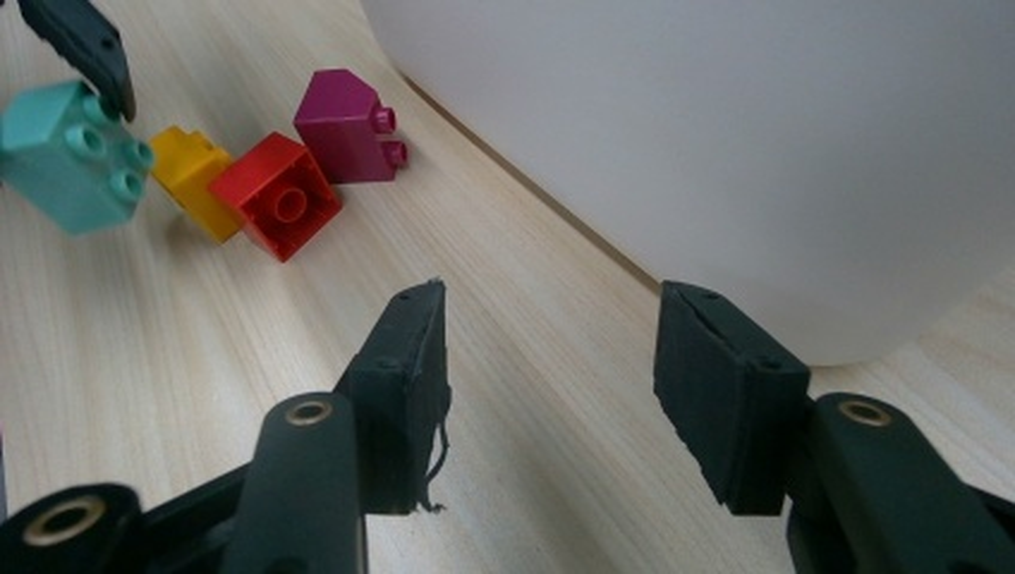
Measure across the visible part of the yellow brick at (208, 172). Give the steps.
Physical size ≈ 2.5 cm
Endpoints: (175, 202), (229, 155)
Apparent size = √((229 - 175)² + (202 - 155)²) = 72 px
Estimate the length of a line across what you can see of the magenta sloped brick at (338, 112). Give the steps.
Physical size ≈ 4.7 cm
Endpoints: (313, 73), (382, 180)
Apparent size = √((382 - 313)² + (180 - 73)²) = 127 px
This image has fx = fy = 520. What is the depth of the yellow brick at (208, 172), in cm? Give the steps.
Depth = focal length · physical size / apparent size = 520 · 2.5 / 72 = 18.1 cm
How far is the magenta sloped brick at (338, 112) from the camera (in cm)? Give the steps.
Depth = focal length · physical size / apparent size = 520 · 4.7 / 127 = 19.2 cm
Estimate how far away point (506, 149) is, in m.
0.184
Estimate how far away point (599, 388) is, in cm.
15.1
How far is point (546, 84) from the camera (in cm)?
13.8
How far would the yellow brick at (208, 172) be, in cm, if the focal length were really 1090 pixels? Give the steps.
Depth = focal length · physical size / apparent size = 1090 · 2.5 / 72 = 37.8 cm
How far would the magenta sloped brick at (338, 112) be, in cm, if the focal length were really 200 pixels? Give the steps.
Depth = focal length · physical size / apparent size = 200 · 4.7 / 127 = 7.4 cm
